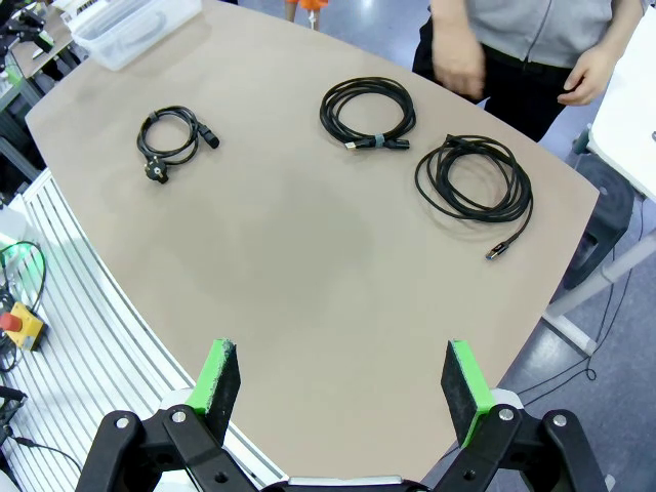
| camera range to the translucent white bin at pixel x=133, y=26 | 650 mm. |
| proximity winner the small coil at pixel x=169, y=137 vs pixel x=222, y=223 | Pixel x=222, y=223. |
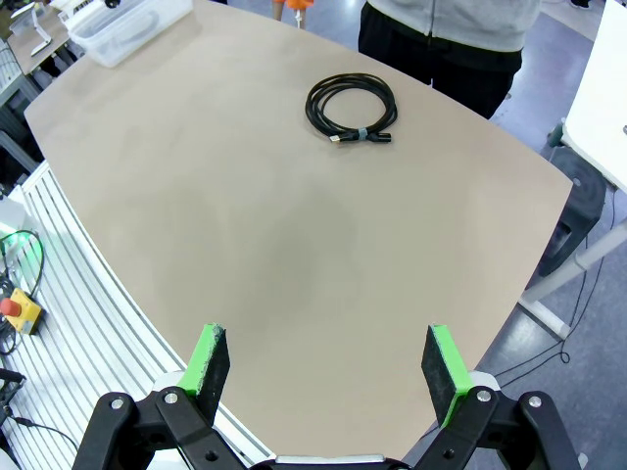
| camera range to pixel x=310, y=335 | 429 mm. |
| proximity winner the bin at pixel x=127, y=29 vs pixel x=504, y=242 | Pixel x=504, y=242. |
